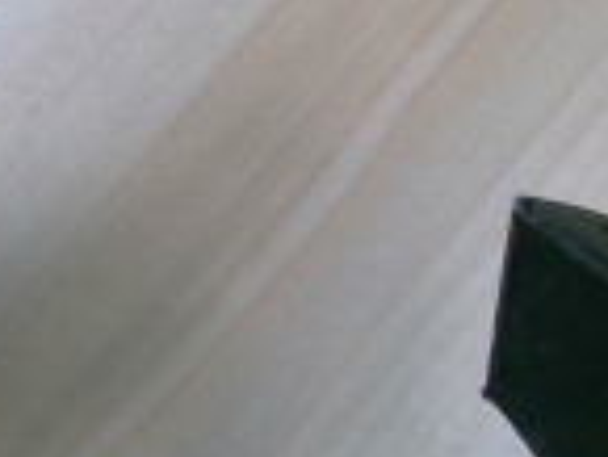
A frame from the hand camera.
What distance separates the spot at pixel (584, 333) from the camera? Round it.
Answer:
About 0.09 meters.
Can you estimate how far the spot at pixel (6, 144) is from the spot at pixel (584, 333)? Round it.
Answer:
About 0.08 meters.
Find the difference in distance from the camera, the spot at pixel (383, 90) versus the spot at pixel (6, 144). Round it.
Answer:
About 0.02 meters.
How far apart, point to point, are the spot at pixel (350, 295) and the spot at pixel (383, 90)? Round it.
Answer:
About 0.03 meters.
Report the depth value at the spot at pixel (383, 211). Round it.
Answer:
About 0.15 meters.
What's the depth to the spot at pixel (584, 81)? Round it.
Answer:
About 0.16 meters.
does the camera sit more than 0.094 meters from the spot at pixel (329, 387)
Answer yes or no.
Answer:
Yes.
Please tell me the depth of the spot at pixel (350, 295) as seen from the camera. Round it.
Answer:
About 0.15 meters.
